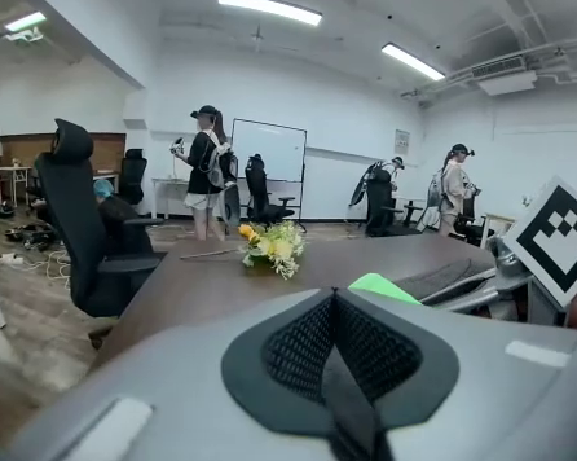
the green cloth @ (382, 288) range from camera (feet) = 0.6
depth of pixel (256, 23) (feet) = 6.5
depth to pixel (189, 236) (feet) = 8.8
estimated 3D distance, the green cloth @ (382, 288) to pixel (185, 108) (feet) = 12.0
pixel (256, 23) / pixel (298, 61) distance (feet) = 3.3
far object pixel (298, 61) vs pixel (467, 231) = pixel (298, 61)
